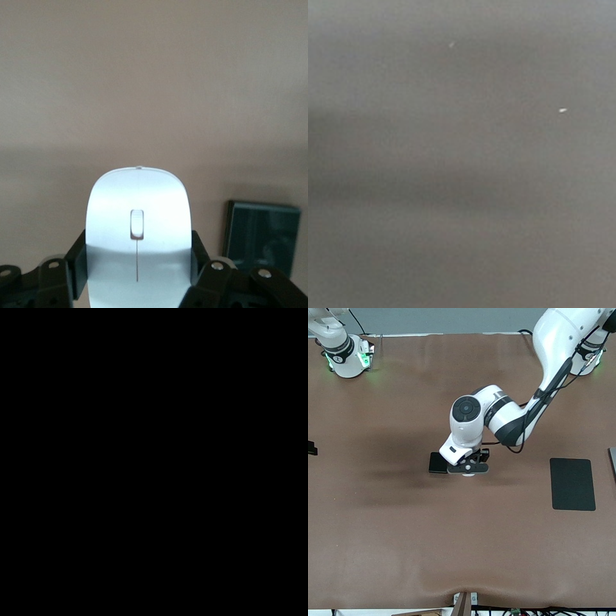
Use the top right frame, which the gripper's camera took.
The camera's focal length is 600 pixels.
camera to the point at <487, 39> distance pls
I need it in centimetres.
The distance between the lens and the point at <487, 39> is 46.9 cm.

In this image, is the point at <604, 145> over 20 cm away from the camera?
yes

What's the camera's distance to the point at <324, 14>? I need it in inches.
The point at <324, 14> is at a depth of 19.5 in.

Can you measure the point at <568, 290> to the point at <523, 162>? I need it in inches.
The segment joining the point at <568, 290> and the point at <523, 162> has a length of 4.6 in.

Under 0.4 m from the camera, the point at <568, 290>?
no

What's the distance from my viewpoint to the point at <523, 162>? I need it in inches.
From the lens, the point at <523, 162> is about 19.1 in away.

